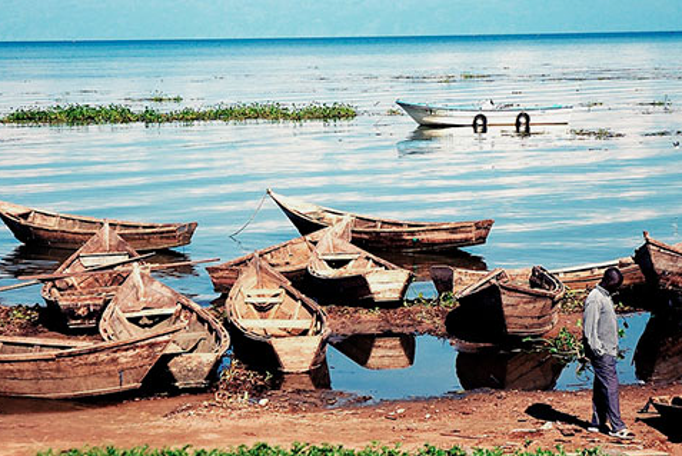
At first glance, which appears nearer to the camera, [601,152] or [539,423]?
[539,423]

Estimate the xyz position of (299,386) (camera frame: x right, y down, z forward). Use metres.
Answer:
(-0.66, 2.53, 16.05)

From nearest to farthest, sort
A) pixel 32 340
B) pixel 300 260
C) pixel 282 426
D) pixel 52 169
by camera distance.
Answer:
pixel 282 426
pixel 32 340
pixel 300 260
pixel 52 169

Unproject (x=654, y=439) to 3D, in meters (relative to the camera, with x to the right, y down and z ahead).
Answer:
(4.04, 2.73, 13.08)

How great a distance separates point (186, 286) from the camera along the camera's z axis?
24155mm

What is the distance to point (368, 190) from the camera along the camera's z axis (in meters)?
37.1

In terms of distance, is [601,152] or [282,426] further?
[601,152]

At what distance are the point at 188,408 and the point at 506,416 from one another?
4.60m

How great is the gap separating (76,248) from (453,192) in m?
14.6

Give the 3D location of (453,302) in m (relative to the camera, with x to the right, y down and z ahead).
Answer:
(2.31, 1.52, 20.71)

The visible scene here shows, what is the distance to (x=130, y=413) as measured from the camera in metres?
14.6

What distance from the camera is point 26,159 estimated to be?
45.1m

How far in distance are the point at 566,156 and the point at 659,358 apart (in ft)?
92.2

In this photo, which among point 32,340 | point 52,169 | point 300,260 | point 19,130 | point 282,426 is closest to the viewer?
point 282,426

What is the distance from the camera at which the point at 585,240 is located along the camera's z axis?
91.2 ft

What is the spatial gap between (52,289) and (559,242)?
14.2 m

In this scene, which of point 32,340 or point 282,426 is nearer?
point 282,426

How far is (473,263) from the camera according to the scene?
86.2 feet

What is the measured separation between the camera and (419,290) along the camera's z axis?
2321cm

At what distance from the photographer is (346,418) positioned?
1446cm

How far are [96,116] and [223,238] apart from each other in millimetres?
33447

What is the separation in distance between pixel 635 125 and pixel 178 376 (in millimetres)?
45716

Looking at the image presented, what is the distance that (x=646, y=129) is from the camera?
54.1 meters
